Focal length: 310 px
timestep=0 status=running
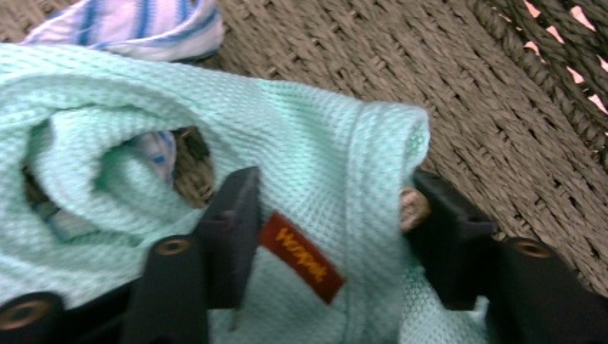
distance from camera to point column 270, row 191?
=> 9.2 cm from the camera.
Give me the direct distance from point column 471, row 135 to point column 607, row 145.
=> ~4.7 cm
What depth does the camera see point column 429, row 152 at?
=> Its depth is about 11.7 cm.
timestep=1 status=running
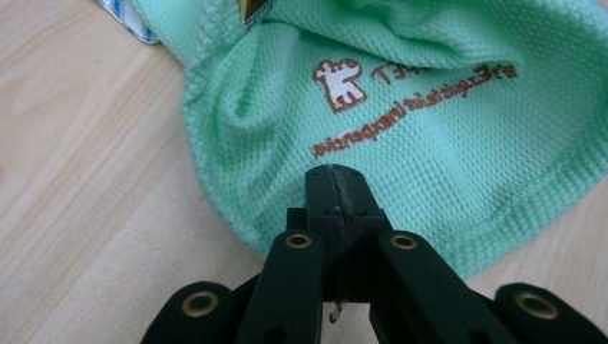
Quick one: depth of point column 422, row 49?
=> 11.7 cm from the camera.
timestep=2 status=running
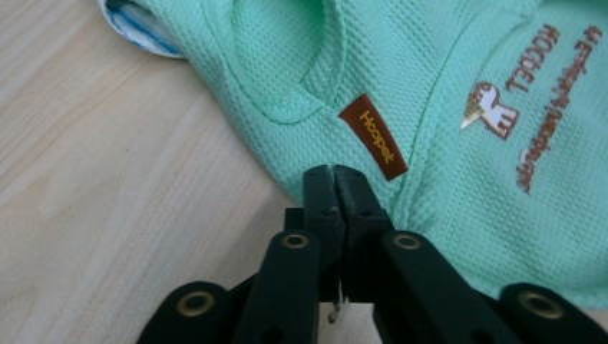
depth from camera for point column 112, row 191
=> Looks like 11.2 cm.
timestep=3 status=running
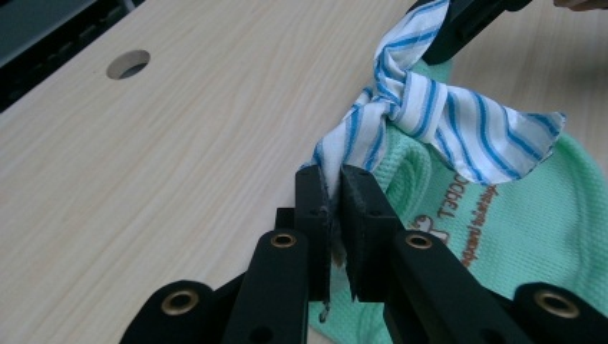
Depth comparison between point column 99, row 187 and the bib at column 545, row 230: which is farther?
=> Point column 99, row 187 is the farther one.
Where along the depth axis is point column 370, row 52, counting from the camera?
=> I'd estimate 28.8 cm.
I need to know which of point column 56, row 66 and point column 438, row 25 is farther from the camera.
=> Point column 56, row 66 lies farther out.
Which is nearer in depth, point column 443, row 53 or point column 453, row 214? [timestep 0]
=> Point column 453, row 214.
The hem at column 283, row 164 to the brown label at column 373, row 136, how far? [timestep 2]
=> It comes to 3.3 cm.
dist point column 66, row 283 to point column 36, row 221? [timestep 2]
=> Around 2.5 cm.
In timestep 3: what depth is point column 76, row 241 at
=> It's about 22.2 cm away.
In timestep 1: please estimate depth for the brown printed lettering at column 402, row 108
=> Close to 11.6 cm.
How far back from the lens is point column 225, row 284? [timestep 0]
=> Looks like 7.0 cm.
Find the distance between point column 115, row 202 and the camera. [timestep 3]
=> The camera is 23.5 cm from point column 115, row 202.
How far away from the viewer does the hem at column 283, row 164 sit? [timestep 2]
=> 10.0 cm.
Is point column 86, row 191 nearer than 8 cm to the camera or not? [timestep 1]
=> nope
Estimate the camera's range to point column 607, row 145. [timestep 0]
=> 11.2 cm or so.
